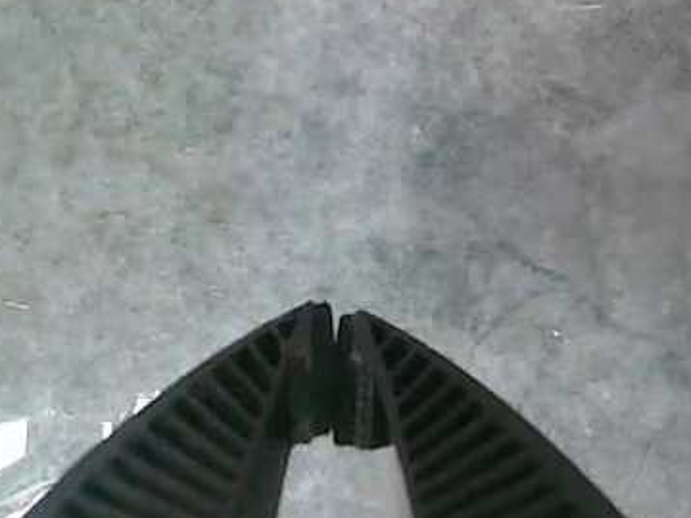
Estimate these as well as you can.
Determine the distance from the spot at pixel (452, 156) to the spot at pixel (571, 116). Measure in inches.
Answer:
About 0.9in apart.
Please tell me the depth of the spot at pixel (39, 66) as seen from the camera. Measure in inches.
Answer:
6.4in from the camera.
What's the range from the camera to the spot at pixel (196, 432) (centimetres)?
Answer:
About 10.5cm from the camera.
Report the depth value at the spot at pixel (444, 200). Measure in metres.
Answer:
Roughly 0.157m.
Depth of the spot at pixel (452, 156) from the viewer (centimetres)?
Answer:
About 15.6cm.
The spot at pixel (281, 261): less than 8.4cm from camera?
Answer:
no
